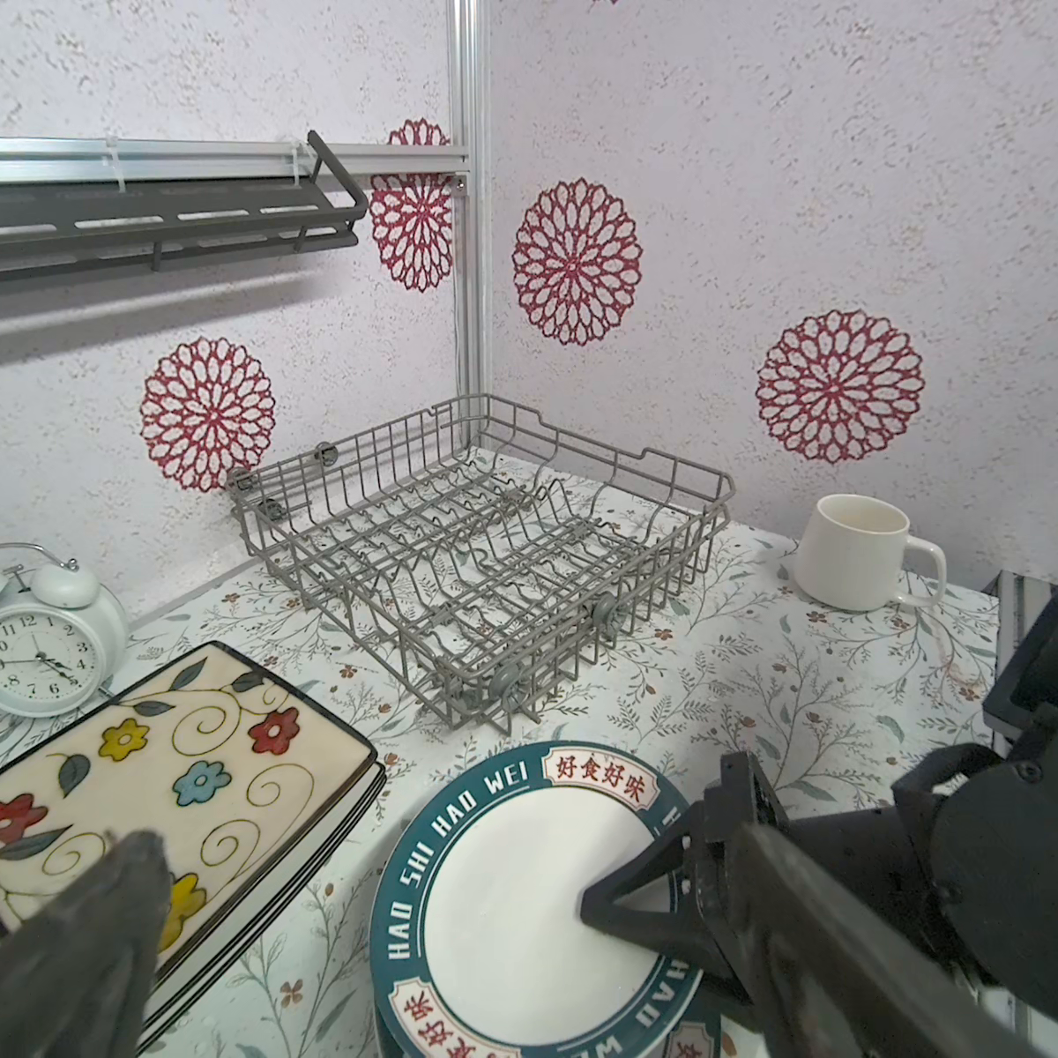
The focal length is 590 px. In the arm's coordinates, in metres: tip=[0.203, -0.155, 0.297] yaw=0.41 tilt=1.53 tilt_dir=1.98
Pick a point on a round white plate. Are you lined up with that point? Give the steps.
Round white plate: at (513, 897)
Spot straight below the gripper: below the picture
Error right in the picture ≈ 0.024 m
Error up in the picture ≈ 0.136 m
Picture right, in the arm's axes = (cos(yaw), sin(yaw)) = (cos(0.41), sin(0.41)) = (0.917, 0.399)
Picture up, in the arm's axes = (-sin(yaw), cos(yaw)) = (-0.399, 0.917)
Move = error right × picture right + error up × picture up = 0.024 × (0.917, 0.399) + 0.136 × (-0.399, 0.917) = (-0.032, 0.134) m
New position = tip + move = (0.203, -0.155) + (-0.032, 0.134) = (0.171, -0.021) m
Distance to move = √((-0.032)² + 0.134²) = 0.138 m
Lined up (within 0.02 m)? 0.138 ≥ 0.02, so no
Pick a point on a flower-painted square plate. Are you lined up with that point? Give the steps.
Flower-painted square plate: at (156, 796)
Spot straight below the gripper: below the picture
Error right in the picture ≈ -0.212 m
Error up in the picture ≈ 0.217 m
Picture right, in the arm's axes = (cos(yaw), sin(yaw)) = (cos(0.41), sin(0.41)) = (0.917, 0.399)
Picture up, in the arm's axes = (-sin(yaw), cos(yaw)) = (-0.399, 0.917)
Move = error right × picture right + error up × picture up = -0.212 × (0.917, 0.399) + 0.217 × (-0.399, 0.917) = (-0.281, 0.114) m
New position = tip + move = (0.203, -0.155) + (-0.281, 0.114) = (-0.078, -0.041) m
Distance to move = √((-0.281)² + 0.114²) = 0.303 m
Lined up (within 0.02 m)? 0.303 ≥ 0.02, so no
